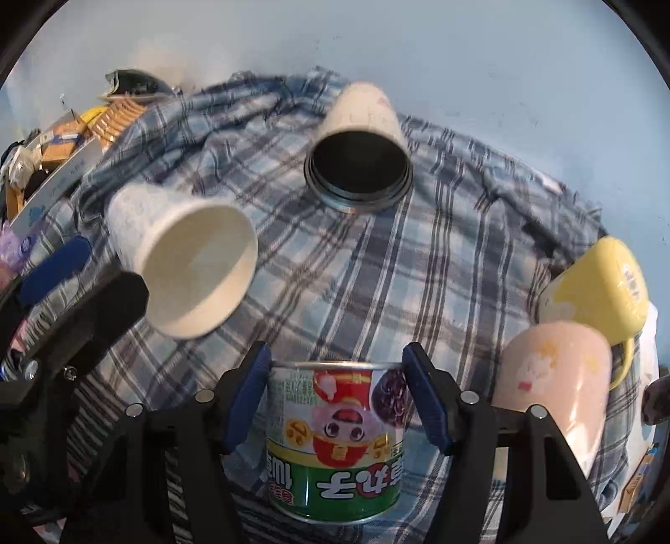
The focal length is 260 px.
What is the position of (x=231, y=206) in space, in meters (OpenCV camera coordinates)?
(-0.056, -0.040, 0.129)

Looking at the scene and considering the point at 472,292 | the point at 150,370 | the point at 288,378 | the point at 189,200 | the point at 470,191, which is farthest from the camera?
the point at 470,191

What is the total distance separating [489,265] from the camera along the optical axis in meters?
0.195

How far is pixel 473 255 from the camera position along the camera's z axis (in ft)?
0.653

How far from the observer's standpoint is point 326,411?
81mm

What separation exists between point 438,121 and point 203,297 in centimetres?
37.4

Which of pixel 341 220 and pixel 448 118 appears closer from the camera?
pixel 341 220

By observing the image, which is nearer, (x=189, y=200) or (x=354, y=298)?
(x=189, y=200)

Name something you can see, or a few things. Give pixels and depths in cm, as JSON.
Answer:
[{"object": "green can", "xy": [335, 439], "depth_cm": 7.7}, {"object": "rumpled plaid cloth", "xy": [377, 259], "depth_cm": 19.4}]

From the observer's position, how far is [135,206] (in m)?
0.124

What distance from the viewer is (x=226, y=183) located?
232 millimetres

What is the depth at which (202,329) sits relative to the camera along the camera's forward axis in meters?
0.153

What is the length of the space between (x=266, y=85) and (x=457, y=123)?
0.286 metres

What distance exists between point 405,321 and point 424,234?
0.080m

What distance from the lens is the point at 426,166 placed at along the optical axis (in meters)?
0.239

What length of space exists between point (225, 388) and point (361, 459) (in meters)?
0.054

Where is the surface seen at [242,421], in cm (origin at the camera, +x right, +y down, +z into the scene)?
(-3.1, 4.8, 7.3)

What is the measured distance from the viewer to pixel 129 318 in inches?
2.46
